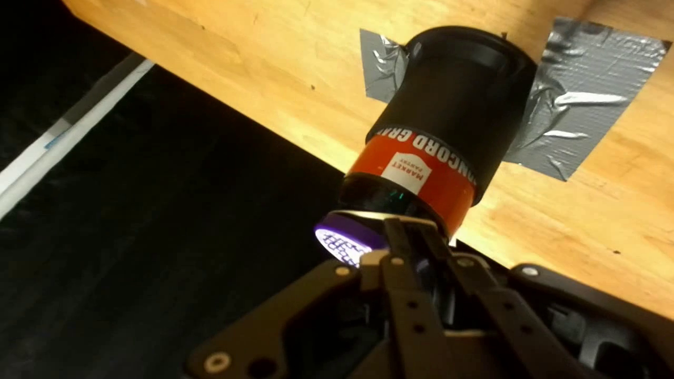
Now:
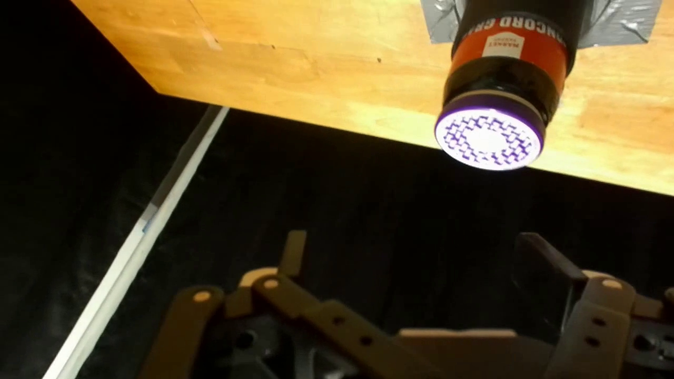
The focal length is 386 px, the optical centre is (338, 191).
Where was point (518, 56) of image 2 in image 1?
[416, 191]
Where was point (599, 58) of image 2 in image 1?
[520, 174]
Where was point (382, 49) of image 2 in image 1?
[317, 79]
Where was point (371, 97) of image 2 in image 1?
[301, 115]
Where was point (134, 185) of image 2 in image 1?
[32, 107]
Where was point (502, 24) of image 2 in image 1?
[416, 143]
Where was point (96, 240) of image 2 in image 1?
out of view
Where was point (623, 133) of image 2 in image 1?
[526, 238]
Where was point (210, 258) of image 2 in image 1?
[106, 210]
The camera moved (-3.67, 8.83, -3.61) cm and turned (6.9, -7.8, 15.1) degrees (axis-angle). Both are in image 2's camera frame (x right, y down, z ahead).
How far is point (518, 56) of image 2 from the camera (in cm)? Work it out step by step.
In image 1: (416, 191)
Lens distortion: small
With the camera's turn undone = (416, 191) rotated by (-6.9, 7.8, -15.1) degrees = (476, 210)
Parallax in y = 210 - 56 = 154 px
Pixels from centre = 210 - 191 = 19 px
Depth = (focal length * move down - pixels from centre * move ahead) / parallax = (386 * 8.83 - 19 * (-3.61)) / 154 = (3408.38 - (-68.59)) / 154 = 3476.97 / 154 = 22.6 cm
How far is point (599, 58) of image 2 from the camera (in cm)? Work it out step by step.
In image 1: (520, 174)
Lens distortion: small
With the camera's turn undone = (520, 174) rotated by (-6.9, 7.8, -15.1) degrees = (582, 163)
Parallax in y = 163 - 58 = 105 px
Pixels from centre = 163 - 191 = -28 px
Depth = (focal length * move down - pixels from centre * move ahead) / parallax = (386 * 8.83 - (-28) * (-3.61)) / 105 = (3408.38 - 101.08) / 105 = 3307.3 / 105 = 31.5 cm
